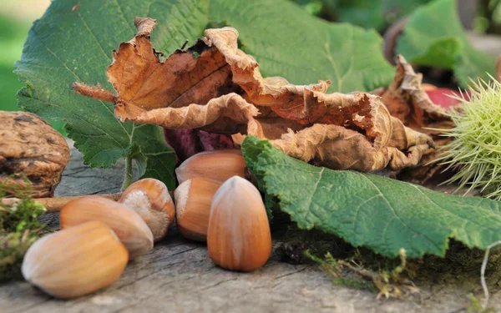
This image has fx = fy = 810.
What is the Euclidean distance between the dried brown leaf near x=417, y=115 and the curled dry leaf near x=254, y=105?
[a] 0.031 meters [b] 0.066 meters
[b] 0.066 meters
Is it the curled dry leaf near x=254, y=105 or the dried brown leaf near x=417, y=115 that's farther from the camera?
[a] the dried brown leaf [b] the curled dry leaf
[a] the dried brown leaf
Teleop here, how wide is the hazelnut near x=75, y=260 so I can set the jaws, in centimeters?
1.4 centimeters
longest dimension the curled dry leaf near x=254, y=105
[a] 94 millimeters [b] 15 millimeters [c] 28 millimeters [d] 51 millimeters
[a] 94 millimeters
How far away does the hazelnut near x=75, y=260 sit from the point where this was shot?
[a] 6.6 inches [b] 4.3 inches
[a] 6.6 inches
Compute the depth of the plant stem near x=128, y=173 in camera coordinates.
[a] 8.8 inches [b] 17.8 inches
[a] 8.8 inches
